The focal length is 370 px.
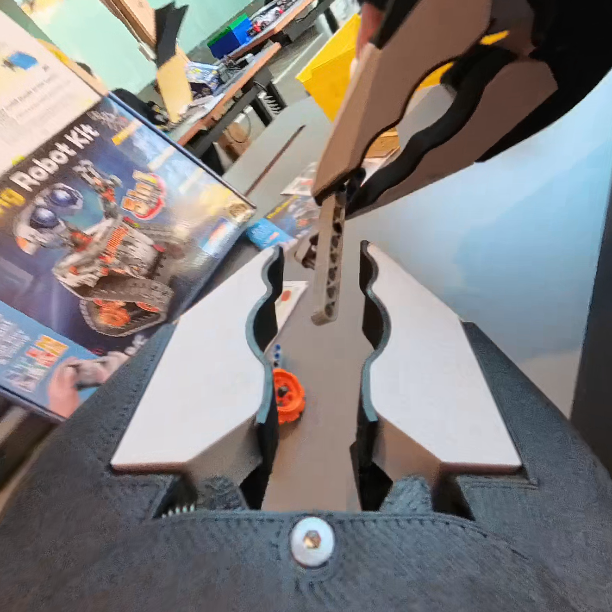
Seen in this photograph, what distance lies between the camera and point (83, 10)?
3.564 m

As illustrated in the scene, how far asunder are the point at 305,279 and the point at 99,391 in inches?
11.88

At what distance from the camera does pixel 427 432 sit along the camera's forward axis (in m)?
0.069

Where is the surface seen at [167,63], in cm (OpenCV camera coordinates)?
(-66.2, -118.3, 177.4)

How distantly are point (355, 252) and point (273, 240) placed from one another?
13.5cm

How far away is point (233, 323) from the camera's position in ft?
0.314

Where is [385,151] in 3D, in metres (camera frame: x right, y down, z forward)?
(0.102, -0.194, 0.450)

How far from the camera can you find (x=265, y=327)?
4.19 inches

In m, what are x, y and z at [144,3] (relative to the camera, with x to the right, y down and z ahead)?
(-1.164, -2.213, 2.647)

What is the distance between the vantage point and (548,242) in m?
0.241

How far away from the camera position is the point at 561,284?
0.718ft

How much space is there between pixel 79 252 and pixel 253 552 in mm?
419

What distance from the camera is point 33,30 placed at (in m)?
3.427

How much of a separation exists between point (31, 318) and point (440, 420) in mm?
408

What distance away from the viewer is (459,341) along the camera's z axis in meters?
0.087

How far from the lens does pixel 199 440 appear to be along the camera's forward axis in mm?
70
